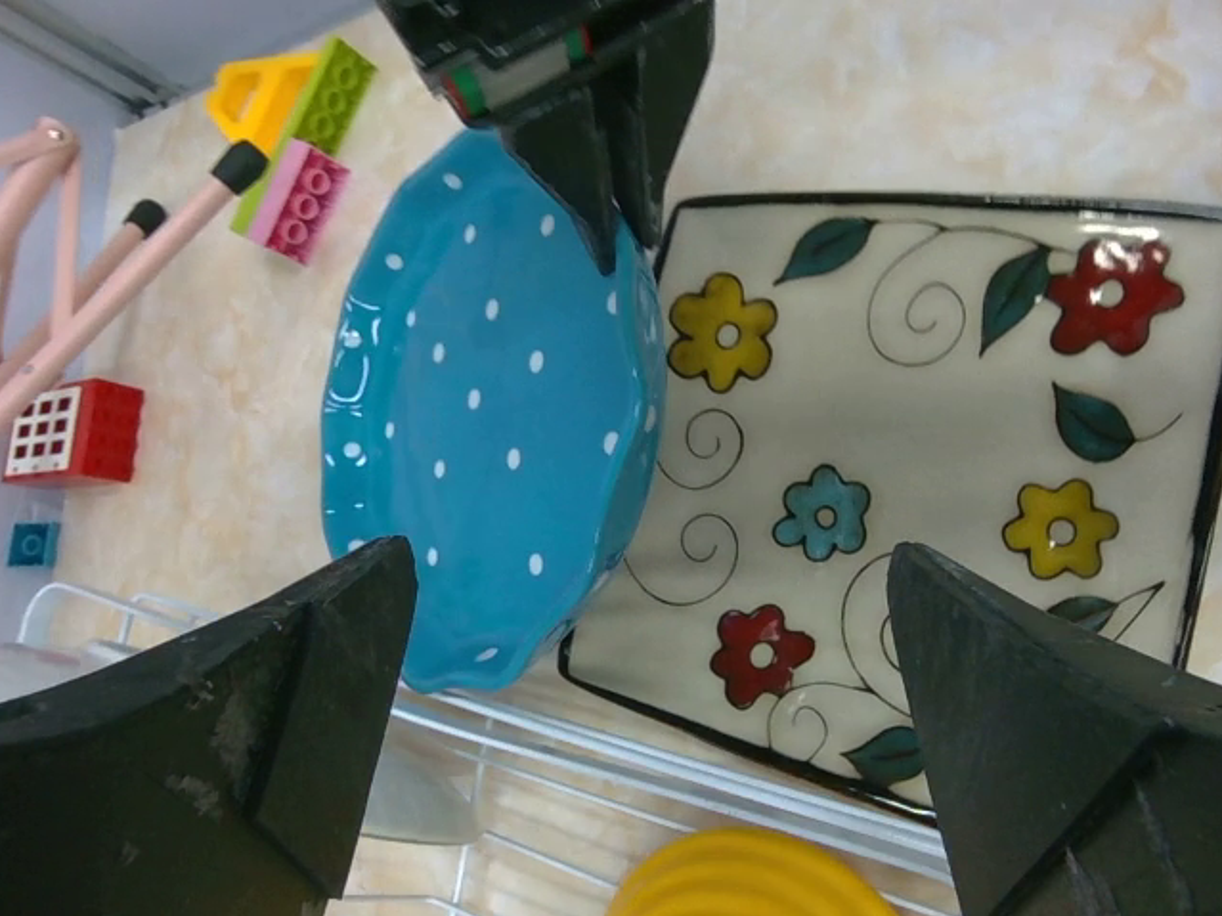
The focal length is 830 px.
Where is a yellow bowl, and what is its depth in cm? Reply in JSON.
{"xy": [729, 871], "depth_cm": 27.3}
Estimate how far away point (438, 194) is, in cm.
32.2
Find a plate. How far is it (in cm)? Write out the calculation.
Location: (955, 362)
Edge pixels: (845, 788), (967, 199)
Size in the image = sqrt((967 - 845)^2 + (788 - 199)^2) = 602 px
True size ≈ 21.3 cm
Depth = focal length * true size / size in the image = 830 * 21.3 / 602 = 29.4 cm
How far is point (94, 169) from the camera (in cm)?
62.9
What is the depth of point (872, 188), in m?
0.338
